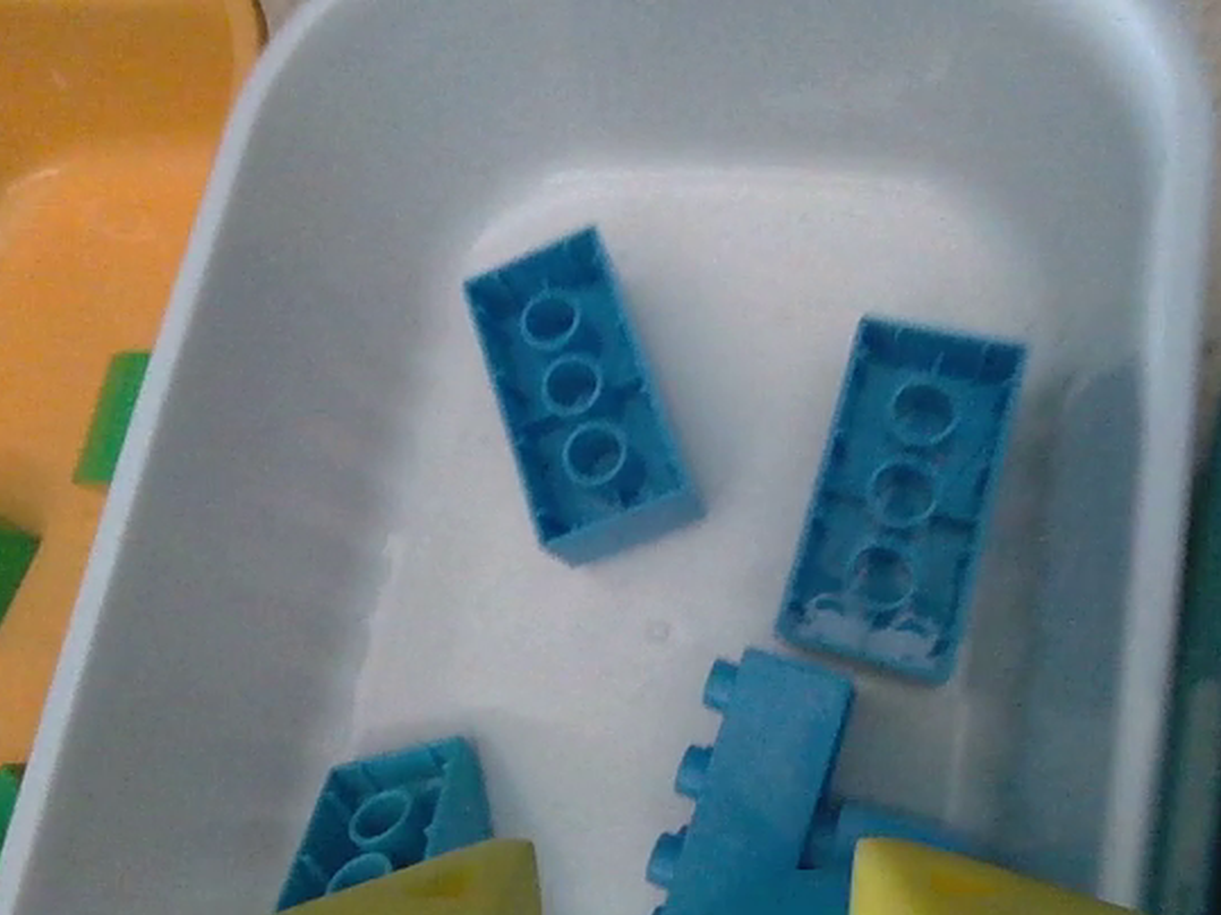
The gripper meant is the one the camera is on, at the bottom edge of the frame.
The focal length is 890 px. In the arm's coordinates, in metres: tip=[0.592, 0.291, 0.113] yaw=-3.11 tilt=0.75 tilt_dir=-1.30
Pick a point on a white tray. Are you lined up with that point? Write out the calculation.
White tray: at (270, 386)
Going straight down, the gripper lands at: (768, 850)
Error right in the image: about -0.092 m
Error up in the image: about 0.087 m
Image right, in the arm's axes = (cos(yaw), sin(yaw)) = (cos(-3.11), sin(-3.11)) = (-1.000, -0.032)
Image up, in the arm's axes = (-sin(yaw), cos(yaw)) = (0.032, -1.000)
Move = error right * image right + error up * image up = -0.092 * (-1.000, -0.032) + 0.087 * (0.032, -1.000) = (0.095, -0.084) m
New position = tip + move = (0.592, 0.291) + (0.095, -0.084) = (0.687, 0.207) m
Distance to move = sqrt(0.095^2 + (-0.084)^2) = 0.127 m
Lined up (within 0.02 m)? 0.127 >= 0.02, so no
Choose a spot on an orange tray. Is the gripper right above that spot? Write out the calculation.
Orange tray: at (69, 182)
Going straight down, the gripper lands at: (768, 850)
Error right in the image: about -0.201 m
Error up in the image: about 0.182 m
Image right, in the arm's axes = (cos(yaw), sin(yaw)) = (cos(-3.11), sin(-3.11)) = (-1.000, -0.032)
Image up, in the arm's axes = (-sin(yaw), cos(yaw)) = (0.032, -1.000)
Move = error right * image right + error up * image up = -0.201 * (-1.000, -0.032) + 0.182 * (0.032, -1.000) = (0.207, -0.176) m
New position = tip + move = (0.592, 0.291) + (0.207, -0.176) = (0.799, 0.115) m
Distance to move = sqrt(0.207^2 + (-0.176)^2) = 0.272 m
Lined up (within 0.02 m)? 0.272 >= 0.02, so no
